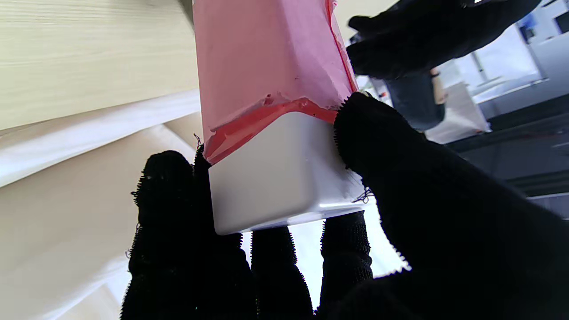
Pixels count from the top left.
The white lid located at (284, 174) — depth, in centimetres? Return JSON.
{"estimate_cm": 8.4}

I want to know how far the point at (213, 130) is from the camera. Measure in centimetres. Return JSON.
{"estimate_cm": 11.3}

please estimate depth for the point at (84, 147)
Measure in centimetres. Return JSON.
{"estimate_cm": 44.1}

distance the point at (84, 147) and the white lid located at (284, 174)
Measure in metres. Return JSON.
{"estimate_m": 0.508}

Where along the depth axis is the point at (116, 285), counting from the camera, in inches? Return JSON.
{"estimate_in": 15.3}

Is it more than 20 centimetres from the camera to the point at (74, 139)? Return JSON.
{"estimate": true}

